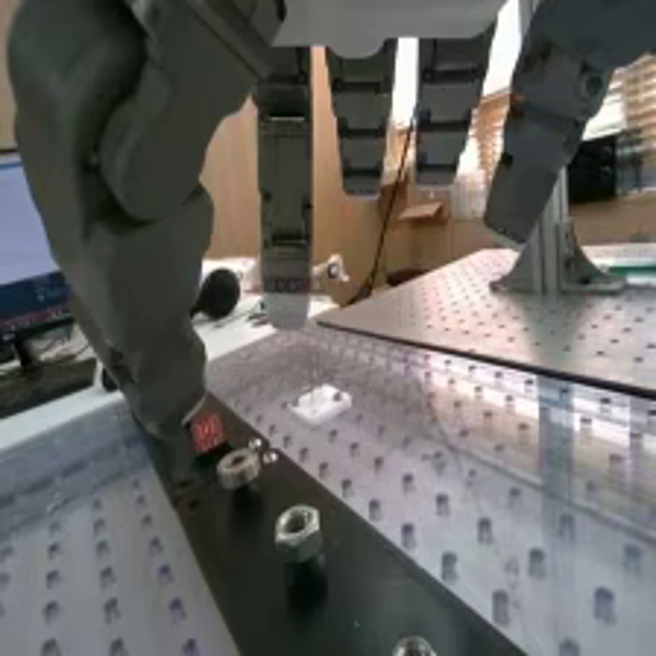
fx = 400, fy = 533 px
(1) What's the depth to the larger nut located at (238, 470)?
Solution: About 222mm from the camera.
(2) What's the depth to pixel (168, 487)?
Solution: About 257mm from the camera.
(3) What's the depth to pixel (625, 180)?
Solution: About 2087mm from the camera.
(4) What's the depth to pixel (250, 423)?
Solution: About 328mm from the camera.
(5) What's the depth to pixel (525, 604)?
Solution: About 146mm from the camera.
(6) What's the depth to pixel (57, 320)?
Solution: About 934mm from the camera.
